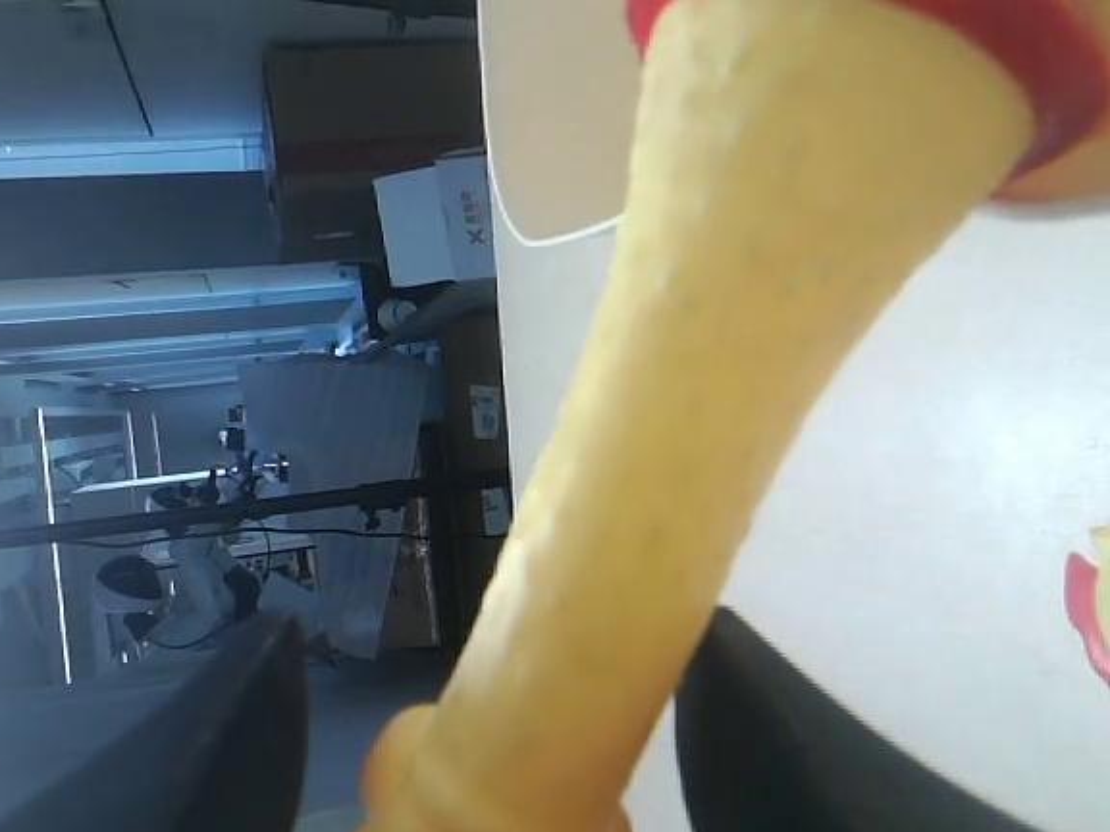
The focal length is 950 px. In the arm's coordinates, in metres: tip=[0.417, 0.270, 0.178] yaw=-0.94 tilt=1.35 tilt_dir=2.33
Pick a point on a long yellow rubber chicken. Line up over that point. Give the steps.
Long yellow rubber chicken: pixel (821, 139)
Going straight down, the gripper lands: right of the image
Offset right in the image ≈ 0.004 m
Offset up in the image ≈ 0.065 m
Image right, in the arm's axes = (cos(yaw), sin(yaw)) = (cos(-0.94), sin(-0.94)) = (0.590, -0.808)
Image up, in the arm's axes = (-sin(yaw), cos(yaw)) = (0.808, 0.590)
Move = offset right × image right + offset up × image up = 0.004 × (0.590, -0.808) + 0.065 × (0.808, 0.590) = (0.055, 0.035) m
Target = tip + move = (0.417, 0.270) + (0.055, 0.035) = (0.472, 0.305) m
Length of the move = √(0.055² + 0.035²) = 0.065 m
Lined up to begin with (within 0.02 m)? 0.065 ≥ 0.02, so no
